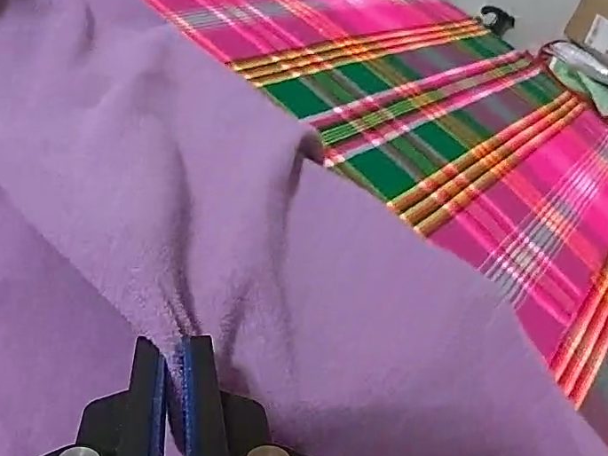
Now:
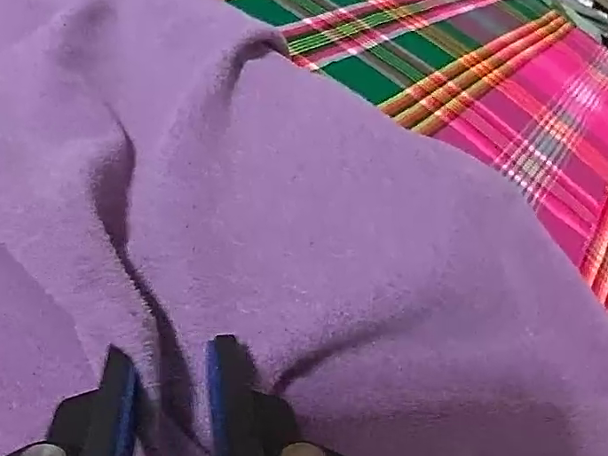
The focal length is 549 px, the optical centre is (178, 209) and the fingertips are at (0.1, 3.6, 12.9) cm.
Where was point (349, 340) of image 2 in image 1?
[356, 413]
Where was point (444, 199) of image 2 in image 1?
[433, 305]
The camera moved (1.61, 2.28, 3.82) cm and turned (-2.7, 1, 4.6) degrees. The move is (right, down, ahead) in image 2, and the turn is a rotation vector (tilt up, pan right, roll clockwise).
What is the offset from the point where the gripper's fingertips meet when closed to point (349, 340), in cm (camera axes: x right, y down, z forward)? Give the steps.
Match in image 1: (356, 413)
Lens distortion: too large to triangulate
Estimated depth ≈ 13.4 cm
Right of the camera ≈ 4.4 cm
Down from the camera ≈ 3.4 cm
Offset = (right, down, depth) − fingertips = (4.4, 3.4, 13.4) − (0.1, 3.6, 12.9) = (4.3, -0.2, 0.5) cm
Between the fingers? maybe
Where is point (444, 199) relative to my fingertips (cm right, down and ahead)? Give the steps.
Match in image 1: (433, 305)
Lens distortion: too large to triangulate
Estimated depth ≈ 15.4 cm
Right of the camera ≈ 8.1 cm
Down from the camera ≈ -0.3 cm
Offset = (right, down, depth) − fingertips = (8.1, -0.3, 15.4) − (0.1, 3.6, 12.9) = (8.0, -3.9, 2.5) cm
Between the fingers? no
